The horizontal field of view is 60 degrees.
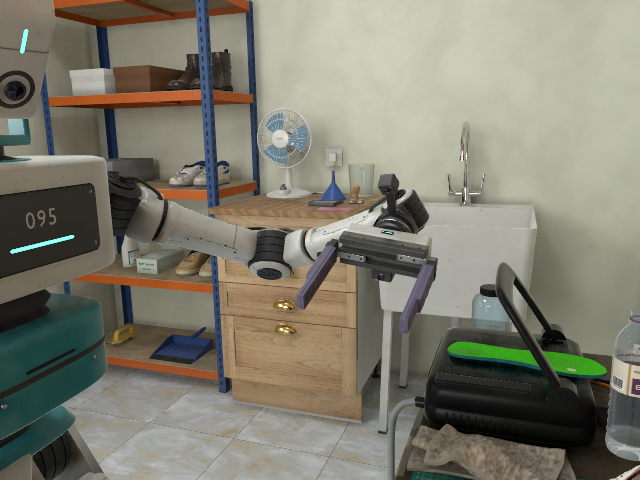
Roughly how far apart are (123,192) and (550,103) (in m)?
1.931

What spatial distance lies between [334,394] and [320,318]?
1.179ft

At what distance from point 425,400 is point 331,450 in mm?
1316

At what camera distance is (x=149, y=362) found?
8.795ft

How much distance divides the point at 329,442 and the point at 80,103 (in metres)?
1.856

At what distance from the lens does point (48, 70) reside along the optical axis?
2.713m

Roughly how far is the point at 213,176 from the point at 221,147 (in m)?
0.508

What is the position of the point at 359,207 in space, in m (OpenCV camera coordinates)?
(0.155, -0.127, 2.149)

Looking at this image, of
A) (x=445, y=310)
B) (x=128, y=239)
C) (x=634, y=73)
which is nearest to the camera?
(x=445, y=310)

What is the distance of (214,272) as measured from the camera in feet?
8.035

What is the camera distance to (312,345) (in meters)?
2.215

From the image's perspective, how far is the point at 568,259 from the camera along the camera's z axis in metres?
2.363

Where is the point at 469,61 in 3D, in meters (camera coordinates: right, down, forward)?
(0.639, -0.762, 2.344)

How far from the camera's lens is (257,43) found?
264.8 cm

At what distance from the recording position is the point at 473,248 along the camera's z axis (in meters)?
1.902

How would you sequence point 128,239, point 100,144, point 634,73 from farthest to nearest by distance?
point 100,144 → point 128,239 → point 634,73

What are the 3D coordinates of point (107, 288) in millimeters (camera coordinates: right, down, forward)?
(-1233, 282, 3185)

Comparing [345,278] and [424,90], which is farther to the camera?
[424,90]

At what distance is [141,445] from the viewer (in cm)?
214.4

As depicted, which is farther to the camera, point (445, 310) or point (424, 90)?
point (424, 90)

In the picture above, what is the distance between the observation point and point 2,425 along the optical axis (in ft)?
2.186

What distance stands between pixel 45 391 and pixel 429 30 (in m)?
2.156

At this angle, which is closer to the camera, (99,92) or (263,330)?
(263,330)
